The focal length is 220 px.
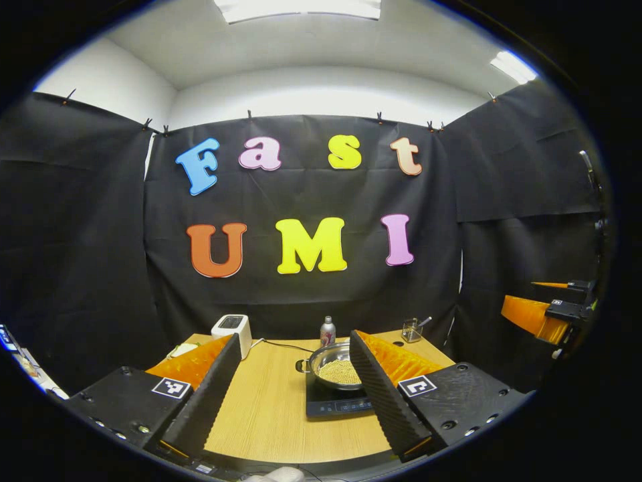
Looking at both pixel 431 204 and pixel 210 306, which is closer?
pixel 210 306

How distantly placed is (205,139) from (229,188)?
40.0 cm

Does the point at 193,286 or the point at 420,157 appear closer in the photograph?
the point at 193,286

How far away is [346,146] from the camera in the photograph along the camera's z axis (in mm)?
1097

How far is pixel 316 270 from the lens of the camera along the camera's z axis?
1031 mm

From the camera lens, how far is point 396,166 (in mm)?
1111

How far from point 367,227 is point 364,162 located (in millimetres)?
414

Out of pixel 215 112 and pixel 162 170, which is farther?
pixel 215 112

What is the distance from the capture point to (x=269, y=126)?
1.04 meters

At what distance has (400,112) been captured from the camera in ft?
3.89

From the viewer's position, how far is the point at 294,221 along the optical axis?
102.6cm

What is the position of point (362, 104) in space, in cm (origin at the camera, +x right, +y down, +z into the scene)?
(31.2, -104.0, 116.0)

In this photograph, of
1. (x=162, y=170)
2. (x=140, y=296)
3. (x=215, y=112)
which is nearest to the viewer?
(x=140, y=296)

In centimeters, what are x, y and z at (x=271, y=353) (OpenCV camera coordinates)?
(-18.8, 51.3, 73.0)

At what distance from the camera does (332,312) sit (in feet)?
3.36

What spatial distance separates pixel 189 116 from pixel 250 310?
1.47m

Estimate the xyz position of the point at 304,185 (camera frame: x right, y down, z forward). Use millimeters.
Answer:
(-79, -317, 1047)

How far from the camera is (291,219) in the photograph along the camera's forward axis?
1029 mm

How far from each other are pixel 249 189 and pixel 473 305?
4.484ft

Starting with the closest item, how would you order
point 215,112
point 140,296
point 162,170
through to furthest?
1. point 140,296
2. point 162,170
3. point 215,112

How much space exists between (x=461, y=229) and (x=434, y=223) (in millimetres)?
189

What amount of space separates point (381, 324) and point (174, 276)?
112.5cm

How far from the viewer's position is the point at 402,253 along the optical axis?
1.08 meters
